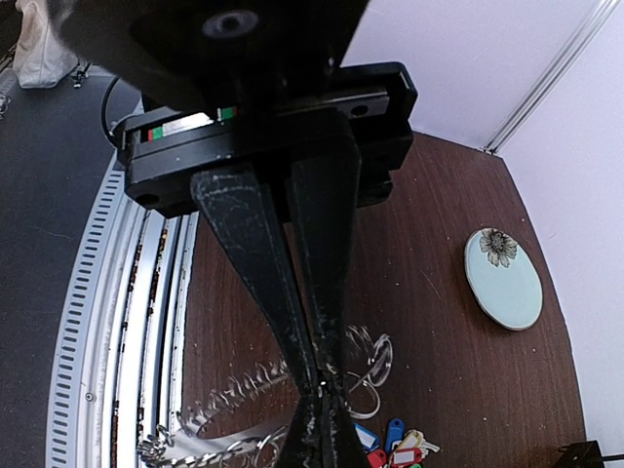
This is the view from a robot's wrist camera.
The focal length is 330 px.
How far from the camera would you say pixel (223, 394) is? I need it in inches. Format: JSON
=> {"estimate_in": 13}
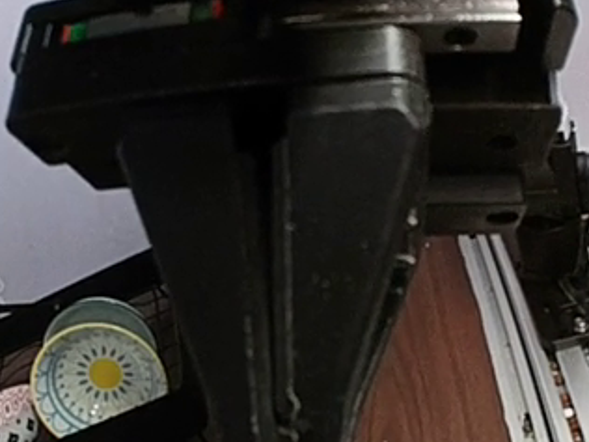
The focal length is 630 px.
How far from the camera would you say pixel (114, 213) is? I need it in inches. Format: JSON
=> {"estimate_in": 32}
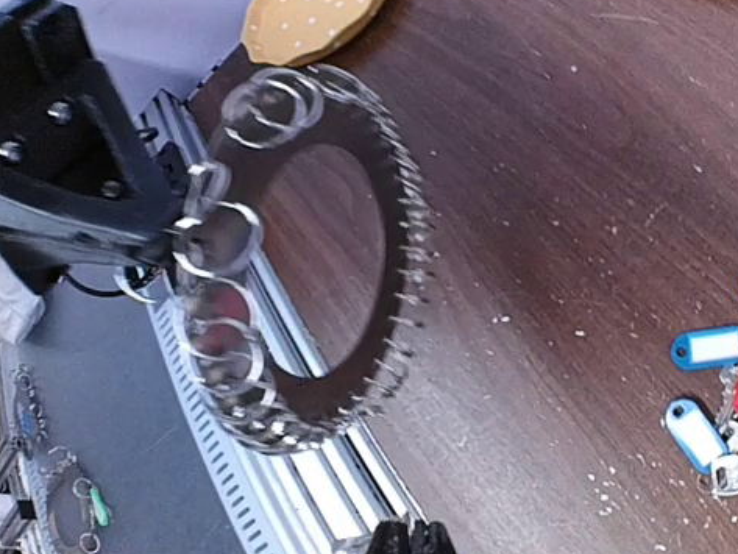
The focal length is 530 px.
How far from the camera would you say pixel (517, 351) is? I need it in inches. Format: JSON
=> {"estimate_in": 13}
